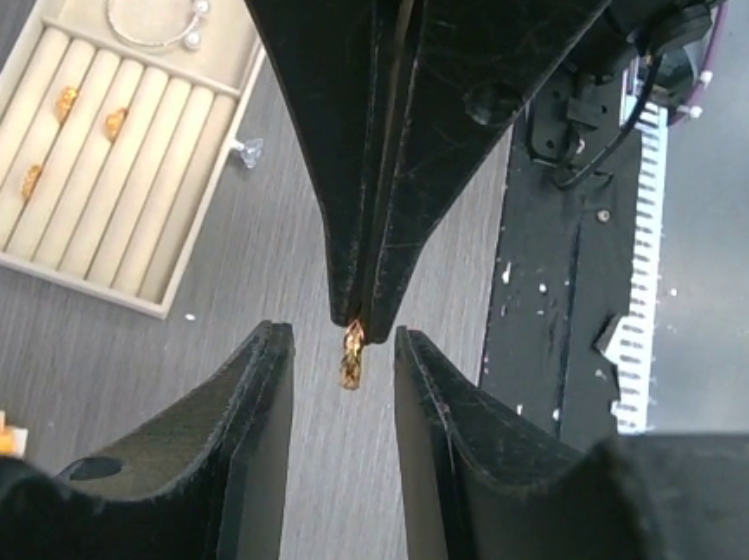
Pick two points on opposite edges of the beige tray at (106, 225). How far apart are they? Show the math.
True size: about 13.2 cm
Edges: (5, 67), (227, 153)
Size in the image = sqrt((227 - 5)^2 + (153 - 67)^2) = 238 px
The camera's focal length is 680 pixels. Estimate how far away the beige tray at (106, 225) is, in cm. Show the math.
Distance = focal length * true size / size in the image = 680 * 13.2 / 238 = 37.7 cm
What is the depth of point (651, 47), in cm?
42.3
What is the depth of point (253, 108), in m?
0.44
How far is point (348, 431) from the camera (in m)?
0.42
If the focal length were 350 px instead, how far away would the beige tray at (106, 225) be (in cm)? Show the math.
Distance = focal length * true size / size in the image = 350 * 13.2 / 238 = 19.4 cm
